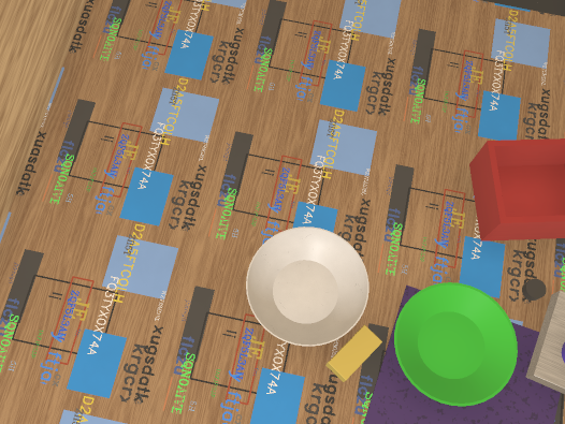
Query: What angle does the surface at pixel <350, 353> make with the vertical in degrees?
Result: 90°.
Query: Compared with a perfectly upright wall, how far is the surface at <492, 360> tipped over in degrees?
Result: 60°.
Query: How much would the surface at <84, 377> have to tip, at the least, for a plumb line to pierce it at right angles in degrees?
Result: 0°.
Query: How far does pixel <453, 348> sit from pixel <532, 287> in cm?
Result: 12.4 centimeters.
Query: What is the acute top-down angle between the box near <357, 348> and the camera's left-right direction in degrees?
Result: 45°.
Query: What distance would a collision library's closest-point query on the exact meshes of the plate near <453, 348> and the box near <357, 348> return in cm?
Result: 1.4 centimeters.
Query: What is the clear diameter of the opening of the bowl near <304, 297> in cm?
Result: 13.9 centimeters.
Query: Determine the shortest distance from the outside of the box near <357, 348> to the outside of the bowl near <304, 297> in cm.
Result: 1.0 centimeters.
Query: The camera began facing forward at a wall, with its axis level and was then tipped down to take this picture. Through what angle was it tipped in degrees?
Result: 69°.
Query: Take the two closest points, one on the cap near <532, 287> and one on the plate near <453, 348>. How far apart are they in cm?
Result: 4.4 centimeters.
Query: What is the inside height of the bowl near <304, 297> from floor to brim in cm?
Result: 3.3 centimeters.
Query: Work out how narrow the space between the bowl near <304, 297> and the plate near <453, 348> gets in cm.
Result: 4.2 centimeters.
